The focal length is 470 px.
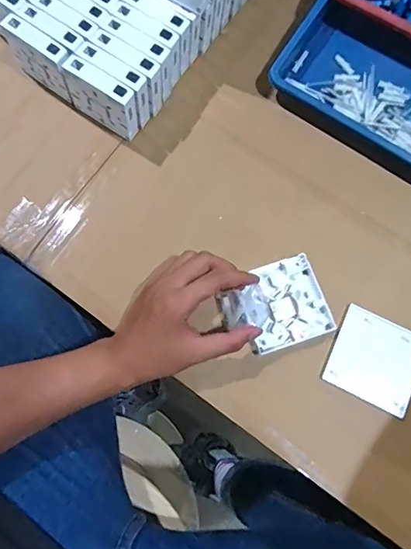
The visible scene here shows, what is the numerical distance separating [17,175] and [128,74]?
18.8 cm

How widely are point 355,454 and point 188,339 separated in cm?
20.8

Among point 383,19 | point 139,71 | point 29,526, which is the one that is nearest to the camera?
point 29,526

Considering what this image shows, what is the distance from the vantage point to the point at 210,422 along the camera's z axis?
3.680 feet

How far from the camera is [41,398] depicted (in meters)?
0.407

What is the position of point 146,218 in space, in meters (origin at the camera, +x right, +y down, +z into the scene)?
(-0.071, -0.069, 0.558)

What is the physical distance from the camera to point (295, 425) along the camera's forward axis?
0.507 meters

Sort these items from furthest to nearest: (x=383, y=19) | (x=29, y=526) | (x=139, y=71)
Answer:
(x=383, y=19)
(x=139, y=71)
(x=29, y=526)

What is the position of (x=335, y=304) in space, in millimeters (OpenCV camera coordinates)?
(148, 32, 568)

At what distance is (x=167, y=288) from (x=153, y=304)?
0.020 metres

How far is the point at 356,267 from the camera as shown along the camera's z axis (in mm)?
576

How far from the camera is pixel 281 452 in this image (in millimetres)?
501

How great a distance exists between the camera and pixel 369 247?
22.71 inches

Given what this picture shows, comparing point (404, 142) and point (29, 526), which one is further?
point (404, 142)

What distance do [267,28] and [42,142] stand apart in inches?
12.67

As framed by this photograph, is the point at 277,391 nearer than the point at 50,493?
No

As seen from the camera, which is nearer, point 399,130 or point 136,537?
point 136,537

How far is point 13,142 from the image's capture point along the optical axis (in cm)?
55.3

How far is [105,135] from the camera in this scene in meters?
0.548

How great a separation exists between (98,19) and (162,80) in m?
0.098

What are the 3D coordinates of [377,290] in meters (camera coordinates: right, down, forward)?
(0.195, 0.015, 0.566)

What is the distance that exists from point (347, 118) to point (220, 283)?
0.271 metres

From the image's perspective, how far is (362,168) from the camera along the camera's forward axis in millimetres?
578
